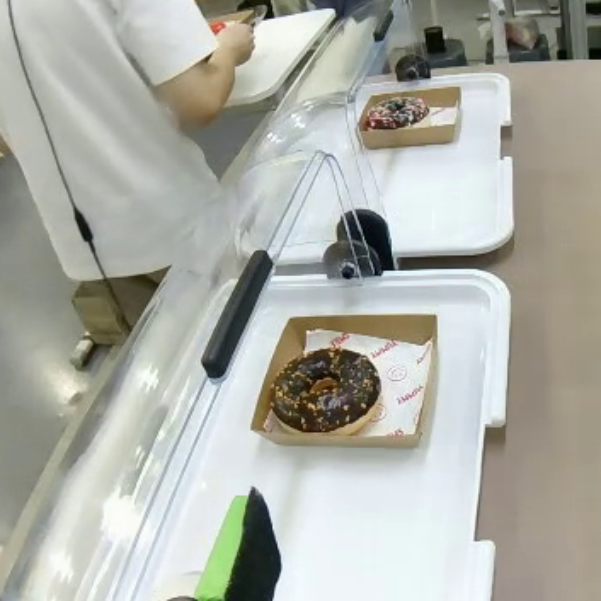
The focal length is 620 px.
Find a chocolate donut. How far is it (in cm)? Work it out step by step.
Location: (326, 390)
Endpoints: (273, 392), (380, 392)
Size in the image = 380 - 273 = 107 px
True size ≈ 9.0 cm
Depth = focal length * true size / size in the image = 620 * 9.0 / 107 = 52.1 cm
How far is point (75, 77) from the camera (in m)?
0.72
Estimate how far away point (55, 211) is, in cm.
87.8
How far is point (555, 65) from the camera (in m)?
0.98
